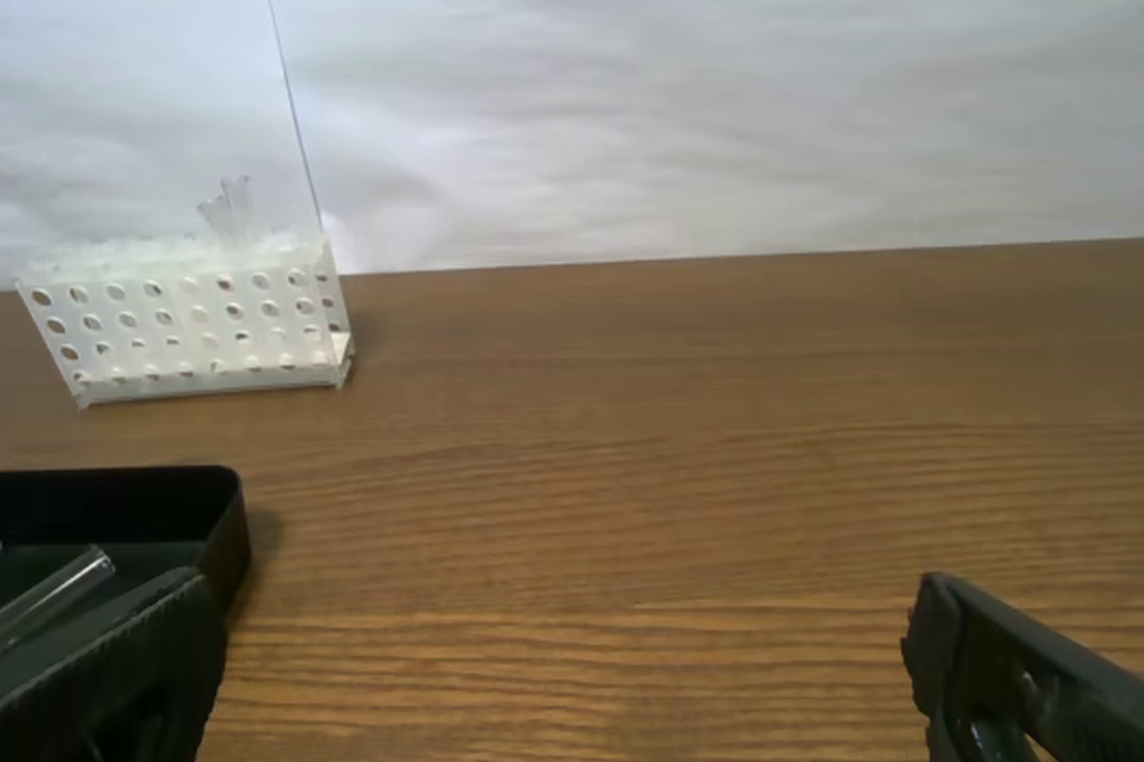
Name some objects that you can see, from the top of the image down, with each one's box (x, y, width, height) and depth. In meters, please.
white test tube rack: [17, 180, 336, 227]; 0.447 m
clear glass test tube: [197, 195, 41, 47]; 0.473 m

